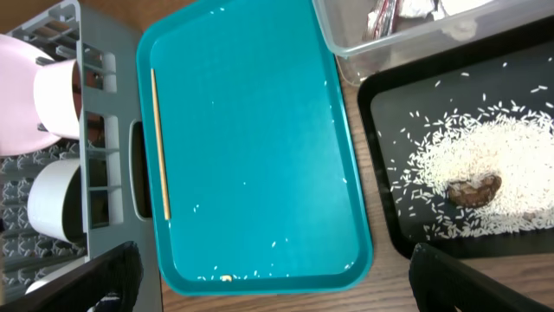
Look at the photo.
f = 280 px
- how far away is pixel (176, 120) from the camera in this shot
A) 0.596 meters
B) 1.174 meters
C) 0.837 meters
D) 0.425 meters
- D) 0.425 meters
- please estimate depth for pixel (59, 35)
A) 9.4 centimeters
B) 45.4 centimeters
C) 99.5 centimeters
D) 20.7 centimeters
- B) 45.4 centimeters
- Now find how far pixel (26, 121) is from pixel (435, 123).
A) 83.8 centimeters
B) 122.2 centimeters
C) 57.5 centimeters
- C) 57.5 centimeters
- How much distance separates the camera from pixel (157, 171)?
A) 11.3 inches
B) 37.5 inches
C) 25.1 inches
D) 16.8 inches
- D) 16.8 inches
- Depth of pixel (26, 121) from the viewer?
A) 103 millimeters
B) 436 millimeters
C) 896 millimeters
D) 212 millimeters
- B) 436 millimeters
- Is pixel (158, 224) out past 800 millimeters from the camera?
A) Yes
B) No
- B) No
